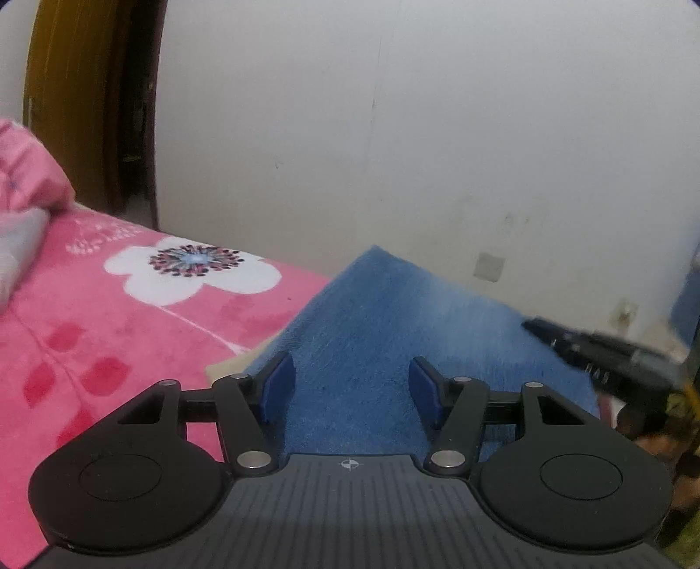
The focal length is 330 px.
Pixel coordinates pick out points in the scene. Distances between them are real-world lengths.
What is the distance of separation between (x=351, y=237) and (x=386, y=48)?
652mm

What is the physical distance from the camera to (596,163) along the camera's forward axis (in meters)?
0.69

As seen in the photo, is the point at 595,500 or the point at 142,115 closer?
the point at 595,500

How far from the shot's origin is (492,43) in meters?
0.68

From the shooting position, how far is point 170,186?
143.8cm

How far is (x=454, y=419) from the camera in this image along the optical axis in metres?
0.08

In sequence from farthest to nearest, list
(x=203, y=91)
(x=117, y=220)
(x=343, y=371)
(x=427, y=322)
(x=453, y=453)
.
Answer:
(x=203, y=91)
(x=117, y=220)
(x=427, y=322)
(x=343, y=371)
(x=453, y=453)

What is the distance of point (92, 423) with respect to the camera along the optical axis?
6.55 inches

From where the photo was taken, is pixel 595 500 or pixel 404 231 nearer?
pixel 595 500

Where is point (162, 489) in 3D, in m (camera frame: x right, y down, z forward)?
(-0.037, 0.039, 0.047)

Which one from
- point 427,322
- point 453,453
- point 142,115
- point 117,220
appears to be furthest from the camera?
point 142,115

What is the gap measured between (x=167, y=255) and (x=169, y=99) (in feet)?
4.49

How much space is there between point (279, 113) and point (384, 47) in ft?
1.46

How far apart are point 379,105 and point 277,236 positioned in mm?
629

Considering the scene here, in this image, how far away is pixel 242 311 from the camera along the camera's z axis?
310 millimetres

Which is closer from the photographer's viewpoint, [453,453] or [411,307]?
[453,453]

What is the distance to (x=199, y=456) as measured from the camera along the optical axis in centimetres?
5.8

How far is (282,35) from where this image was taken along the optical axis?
904mm

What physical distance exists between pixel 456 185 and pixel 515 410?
0.93 meters

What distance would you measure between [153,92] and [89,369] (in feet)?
5.63

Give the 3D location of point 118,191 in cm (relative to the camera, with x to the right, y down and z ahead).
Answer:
(-181.7, -75.4, 201.0)

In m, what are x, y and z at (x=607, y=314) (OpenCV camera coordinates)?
(0.837, 0.085, 0.829)

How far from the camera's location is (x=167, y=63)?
1.15 m
